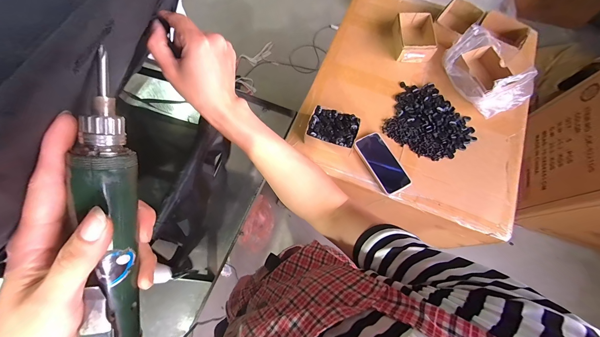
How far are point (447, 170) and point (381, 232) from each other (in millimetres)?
472

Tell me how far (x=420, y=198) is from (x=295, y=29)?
1686 mm

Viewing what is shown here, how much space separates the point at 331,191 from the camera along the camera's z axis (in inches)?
14.49

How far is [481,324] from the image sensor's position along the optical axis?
19.3 centimetres

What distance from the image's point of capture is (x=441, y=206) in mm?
634

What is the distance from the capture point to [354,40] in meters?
0.797

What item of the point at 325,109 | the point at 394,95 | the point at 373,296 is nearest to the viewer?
the point at 373,296

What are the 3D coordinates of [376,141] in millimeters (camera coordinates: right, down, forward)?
(201, -73, 673)

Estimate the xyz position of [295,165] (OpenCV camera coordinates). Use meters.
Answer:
(-0.006, -0.005, 0.351)

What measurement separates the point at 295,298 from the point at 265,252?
3.590ft

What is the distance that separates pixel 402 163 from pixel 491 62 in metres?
0.436

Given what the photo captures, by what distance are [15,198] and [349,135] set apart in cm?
56.7

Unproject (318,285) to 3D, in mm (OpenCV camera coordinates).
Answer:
(21, 134, 292)

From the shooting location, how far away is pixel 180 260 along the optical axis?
43.8cm

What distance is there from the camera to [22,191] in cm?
15.9

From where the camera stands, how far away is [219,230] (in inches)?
28.47

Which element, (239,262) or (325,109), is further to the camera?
(239,262)

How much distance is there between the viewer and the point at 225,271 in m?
1.272

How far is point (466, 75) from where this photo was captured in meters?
0.712

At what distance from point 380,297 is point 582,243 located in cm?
198.1

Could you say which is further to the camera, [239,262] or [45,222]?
[239,262]

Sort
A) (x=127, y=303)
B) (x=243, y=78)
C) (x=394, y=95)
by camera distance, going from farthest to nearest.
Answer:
(x=243, y=78) > (x=394, y=95) > (x=127, y=303)
